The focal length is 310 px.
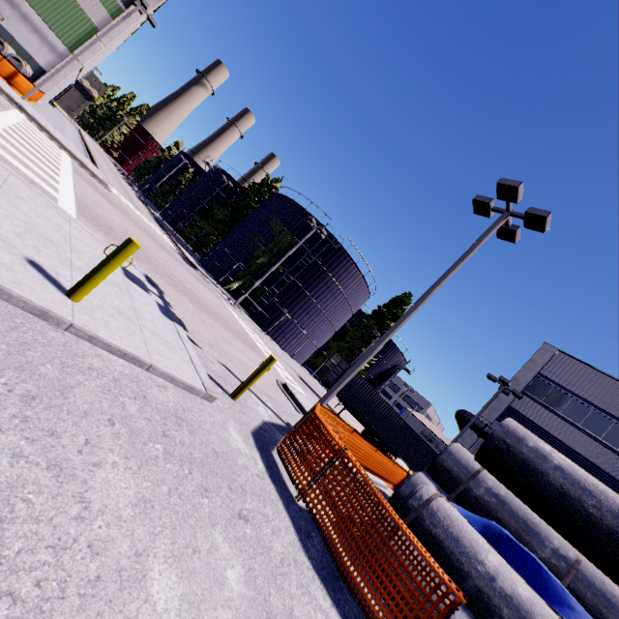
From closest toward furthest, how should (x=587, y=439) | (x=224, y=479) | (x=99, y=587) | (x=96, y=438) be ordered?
(x=99, y=587)
(x=96, y=438)
(x=224, y=479)
(x=587, y=439)

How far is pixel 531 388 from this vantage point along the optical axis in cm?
2238

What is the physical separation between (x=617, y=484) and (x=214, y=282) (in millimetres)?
30681

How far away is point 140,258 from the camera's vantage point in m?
11.8

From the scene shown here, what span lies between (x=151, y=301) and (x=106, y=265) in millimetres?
3234

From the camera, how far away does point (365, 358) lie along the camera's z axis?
955 cm

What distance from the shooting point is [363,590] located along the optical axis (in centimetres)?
430

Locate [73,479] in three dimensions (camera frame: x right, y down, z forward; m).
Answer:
(-1.87, 1.35, 2.46)

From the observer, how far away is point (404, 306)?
44250 mm

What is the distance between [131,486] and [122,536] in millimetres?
493

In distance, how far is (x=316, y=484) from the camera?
5.59 metres

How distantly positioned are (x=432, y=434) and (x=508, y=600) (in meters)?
68.8

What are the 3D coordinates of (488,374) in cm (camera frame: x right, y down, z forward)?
(1269, 462, 2189)

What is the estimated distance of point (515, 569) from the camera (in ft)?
23.1

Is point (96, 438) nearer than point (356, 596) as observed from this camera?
Yes

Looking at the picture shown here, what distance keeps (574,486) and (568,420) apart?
68.3 feet

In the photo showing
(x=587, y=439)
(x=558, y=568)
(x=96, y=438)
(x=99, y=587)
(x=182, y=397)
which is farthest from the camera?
(x=587, y=439)

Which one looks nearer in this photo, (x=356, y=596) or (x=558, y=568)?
(x=356, y=596)

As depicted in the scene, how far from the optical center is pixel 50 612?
1727 millimetres

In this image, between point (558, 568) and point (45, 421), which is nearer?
point (45, 421)

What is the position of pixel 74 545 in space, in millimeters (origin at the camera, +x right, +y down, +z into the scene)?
(-1582, 1595, 2088)

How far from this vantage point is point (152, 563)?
7.98 feet

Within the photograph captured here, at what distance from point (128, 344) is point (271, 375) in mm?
10569
